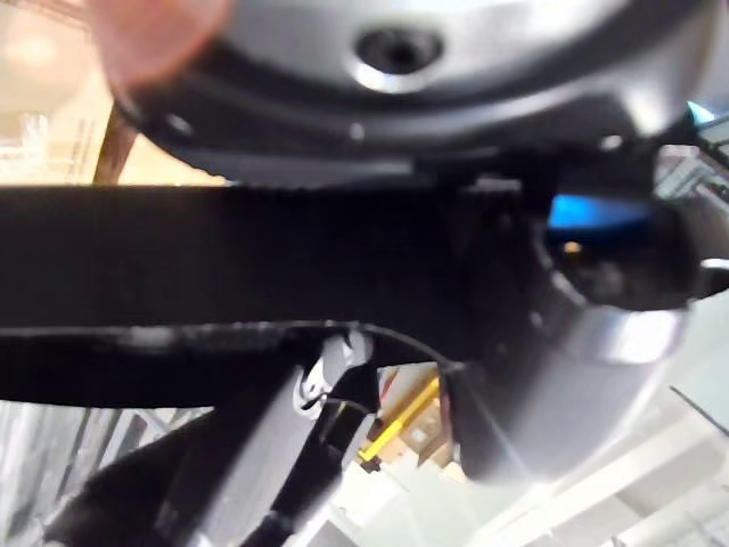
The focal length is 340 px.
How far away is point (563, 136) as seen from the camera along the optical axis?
0.091 metres

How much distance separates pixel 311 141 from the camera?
94 millimetres

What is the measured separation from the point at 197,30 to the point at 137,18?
0.041 feet

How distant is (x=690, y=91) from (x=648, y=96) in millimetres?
12

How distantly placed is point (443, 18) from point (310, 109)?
0.035 metres

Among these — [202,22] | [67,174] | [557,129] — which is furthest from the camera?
[67,174]

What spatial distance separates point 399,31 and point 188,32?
0.143ft

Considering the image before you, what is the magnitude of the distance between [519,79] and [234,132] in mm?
72

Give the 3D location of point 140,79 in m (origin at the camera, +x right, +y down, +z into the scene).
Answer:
(-0.056, -0.050, 0.080)

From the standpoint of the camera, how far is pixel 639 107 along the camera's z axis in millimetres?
85

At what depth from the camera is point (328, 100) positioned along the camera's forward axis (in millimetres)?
83

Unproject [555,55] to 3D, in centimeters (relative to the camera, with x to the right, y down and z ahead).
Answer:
(3.8, -5.1, 7.4)

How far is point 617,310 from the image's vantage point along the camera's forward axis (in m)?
0.090

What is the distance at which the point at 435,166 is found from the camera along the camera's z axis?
103mm

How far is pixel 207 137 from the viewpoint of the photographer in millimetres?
94

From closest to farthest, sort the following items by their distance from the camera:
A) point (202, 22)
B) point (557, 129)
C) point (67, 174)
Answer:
point (202, 22), point (557, 129), point (67, 174)

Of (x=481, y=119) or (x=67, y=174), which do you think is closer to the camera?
(x=481, y=119)

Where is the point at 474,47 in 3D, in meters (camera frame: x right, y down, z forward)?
(0.020, -0.052, 0.073)

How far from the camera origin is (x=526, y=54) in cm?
7.4

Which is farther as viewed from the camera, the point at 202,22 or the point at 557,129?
the point at 557,129

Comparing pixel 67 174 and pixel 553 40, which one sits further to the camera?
pixel 67 174

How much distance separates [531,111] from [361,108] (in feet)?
0.138

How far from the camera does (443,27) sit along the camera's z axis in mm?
70
